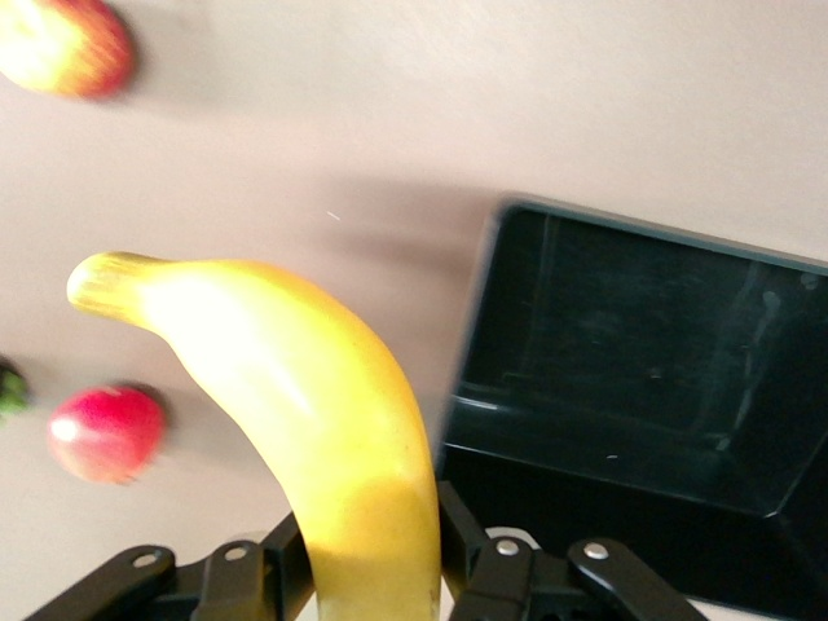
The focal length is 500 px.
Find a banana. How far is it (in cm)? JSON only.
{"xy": [303, 375], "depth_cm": 11.0}
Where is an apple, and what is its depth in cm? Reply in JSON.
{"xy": [108, 427], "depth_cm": 39.9}
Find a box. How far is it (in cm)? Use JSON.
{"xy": [639, 404], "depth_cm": 40.3}
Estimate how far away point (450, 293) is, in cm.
38.5
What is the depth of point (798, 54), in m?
0.30
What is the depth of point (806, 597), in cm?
36.1
